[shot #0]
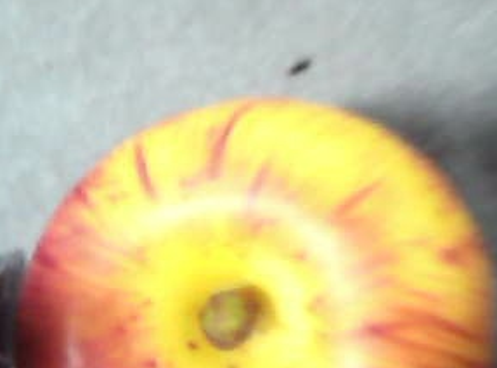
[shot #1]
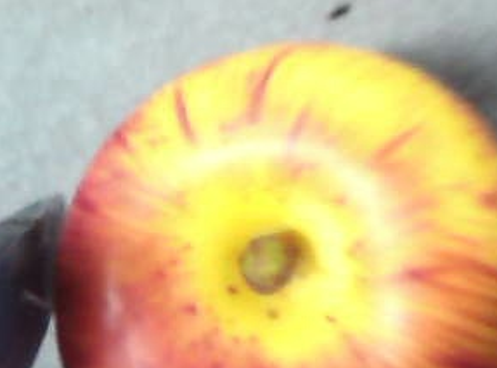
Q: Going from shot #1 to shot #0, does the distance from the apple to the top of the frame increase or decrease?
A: increase
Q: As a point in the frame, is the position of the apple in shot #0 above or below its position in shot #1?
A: below
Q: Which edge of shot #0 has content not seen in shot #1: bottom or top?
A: top
